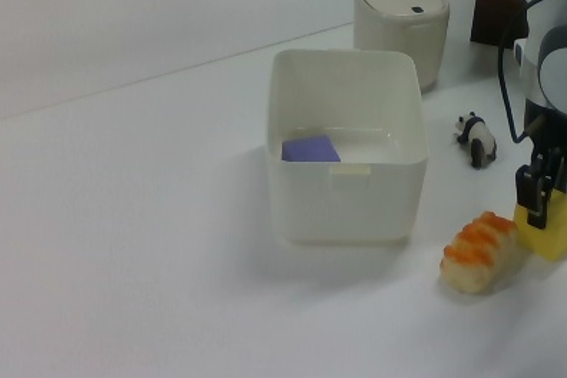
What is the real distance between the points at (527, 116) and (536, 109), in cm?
2.3
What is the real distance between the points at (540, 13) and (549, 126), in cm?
13.7
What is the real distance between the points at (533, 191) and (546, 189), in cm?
3.8
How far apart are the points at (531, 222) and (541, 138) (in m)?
0.124
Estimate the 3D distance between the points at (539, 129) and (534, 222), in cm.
13.0
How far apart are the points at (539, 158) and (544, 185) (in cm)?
4.1
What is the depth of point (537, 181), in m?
0.960
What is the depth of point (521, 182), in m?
0.972
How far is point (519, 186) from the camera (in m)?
0.980
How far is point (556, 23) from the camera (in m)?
0.878
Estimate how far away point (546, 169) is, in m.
0.982
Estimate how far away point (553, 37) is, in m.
0.794
